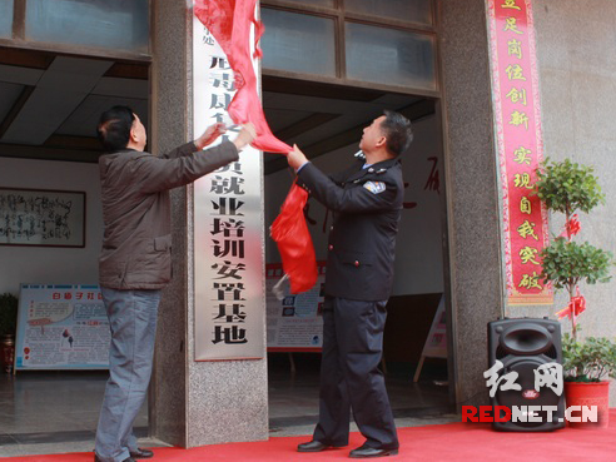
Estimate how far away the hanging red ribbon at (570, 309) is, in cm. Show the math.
Edges: (558, 319), (582, 295)
True size ≈ 20.2 cm
Size in pixels = √((582 − 558)² + (319 − 295)²) = 34 px
Focal length ≈ 740 px
Depth = focal length × true size / size in pixels = 740 × 20.2 / 34 = 439.6 cm
